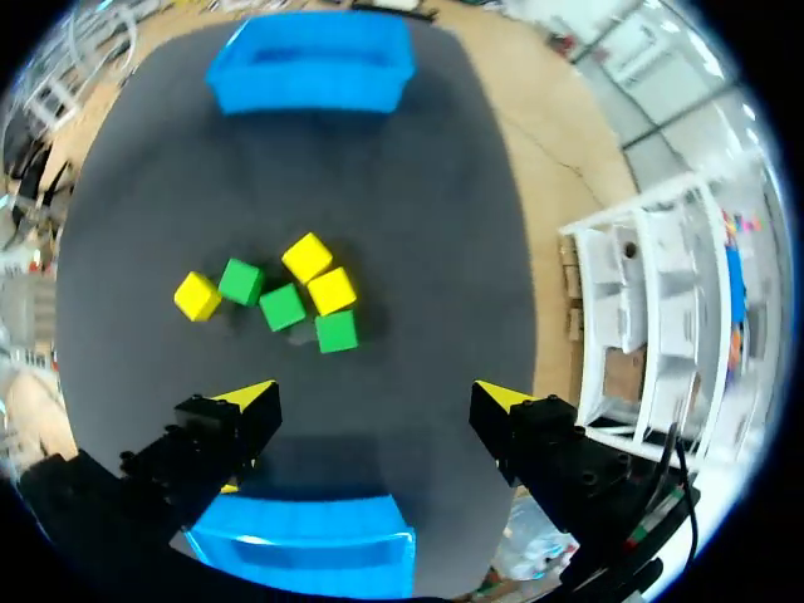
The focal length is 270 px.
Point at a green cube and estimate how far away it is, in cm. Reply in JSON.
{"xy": [283, 308], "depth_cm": 19.9}
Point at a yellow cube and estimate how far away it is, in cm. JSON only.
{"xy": [308, 258], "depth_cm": 20.6}
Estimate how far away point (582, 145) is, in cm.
134.8
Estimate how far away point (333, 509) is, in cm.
20.0
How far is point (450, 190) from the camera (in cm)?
26.9
